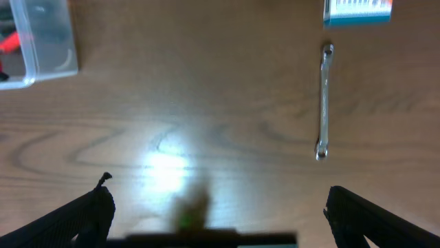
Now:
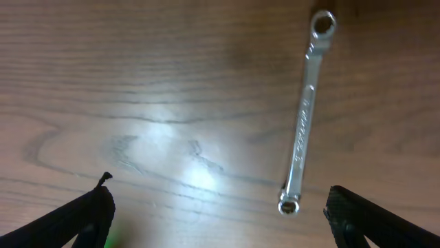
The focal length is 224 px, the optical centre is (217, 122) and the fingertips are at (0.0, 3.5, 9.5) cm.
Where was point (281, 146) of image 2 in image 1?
[312, 118]
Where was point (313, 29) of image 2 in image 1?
[324, 53]
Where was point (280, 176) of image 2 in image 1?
[315, 134]
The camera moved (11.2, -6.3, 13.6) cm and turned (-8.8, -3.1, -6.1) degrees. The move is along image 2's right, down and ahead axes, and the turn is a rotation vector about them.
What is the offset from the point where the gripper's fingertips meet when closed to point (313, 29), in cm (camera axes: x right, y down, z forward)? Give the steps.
Same point in image 1: (324, 53)
Lens distortion: small
Without the rotation = (324, 53) rotated by (8.8, 3.1, 6.1) degrees = (356, 24)
Disparity in x = 356 - 313 = 43 px
Pixels from centre = 356 - 217 = 139 px
Depth = (focal length * move right - pixels from centre * move ahead) / disparity = (224 * 11.2 - 139 * 13.6) / 43 = (2508.8 - 1890.4) / 43 = 618.4 / 43 = 14.4 cm
Right of the camera = (x - centre x) * depth / focal length = (313 - 217) * 14.4 / 224 = 6.2 cm
Down from the camera = (y - centre y) * depth / focal length = (29 - 122) * 14.4 / 224 = -6.0 cm
Offset = (right, down, depth) - fingertips = (6.2, -6.0, 14.4) - (0.0, 3.5, 9.5) = (6.2, -9.5, 4.9) cm
Between the fingers? no
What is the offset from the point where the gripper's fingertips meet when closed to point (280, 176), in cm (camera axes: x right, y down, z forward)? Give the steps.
Same point in image 1: (315, 134)
Lens distortion: small
Without the rotation = (315, 134) rotated by (8.8, 3.1, 6.1) degrees = (330, 111)
Disparity in y = 111 - 176 = -65 px
Pixels from centre = 111 - 122 = -11 px
Depth = (focal length * move down - pixels from centre * move ahead) / disparity = (224 * (-6.3) - (-11) * 13.6) / (-65) = (-1411.2 - (-149.6)) / (-65) = -1261.6 / (-65) = 19.4 cm
Right of the camera = (x - centre x) * depth / focal length = (280 - 217) * 19.4 / 224 = 5.5 cm
Down from the camera = (y - centre y) * depth / focal length = (176 - 122) * 19.4 / 224 = 4.7 cm
Offset = (right, down, depth) - fingertips = (5.5, 4.7, 19.4) - (0.0, 3.5, 9.5) = (5.5, 1.2, 9.9) cm
Between the fingers? no
